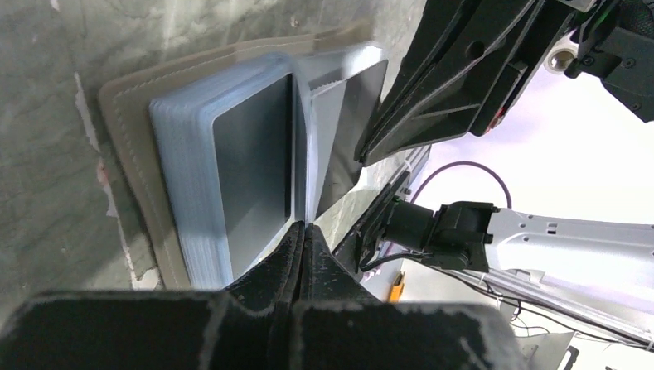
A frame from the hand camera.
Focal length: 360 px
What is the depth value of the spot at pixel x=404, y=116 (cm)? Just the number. 19.4
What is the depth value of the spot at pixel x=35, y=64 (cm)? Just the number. 9.2
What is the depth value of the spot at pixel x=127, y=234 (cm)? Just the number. 13.4
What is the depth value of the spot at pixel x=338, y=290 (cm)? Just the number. 8.0
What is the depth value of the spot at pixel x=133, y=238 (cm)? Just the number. 13.7
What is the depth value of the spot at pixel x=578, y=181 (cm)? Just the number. 64.6
